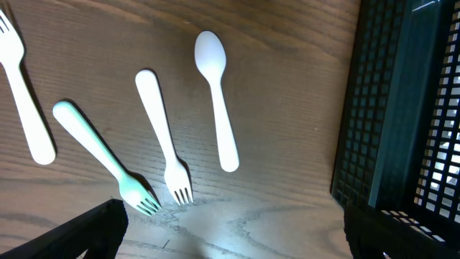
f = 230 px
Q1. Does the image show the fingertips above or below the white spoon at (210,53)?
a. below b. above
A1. a

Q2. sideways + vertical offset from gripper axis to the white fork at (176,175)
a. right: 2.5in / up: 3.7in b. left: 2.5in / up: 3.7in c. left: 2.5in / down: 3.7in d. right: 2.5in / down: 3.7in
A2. c

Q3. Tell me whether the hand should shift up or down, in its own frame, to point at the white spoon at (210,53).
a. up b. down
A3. a

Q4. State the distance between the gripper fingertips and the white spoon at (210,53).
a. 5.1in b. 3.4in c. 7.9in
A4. c

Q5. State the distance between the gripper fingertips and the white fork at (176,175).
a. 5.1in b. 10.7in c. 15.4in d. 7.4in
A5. d

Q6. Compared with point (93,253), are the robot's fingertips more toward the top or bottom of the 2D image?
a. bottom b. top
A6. b

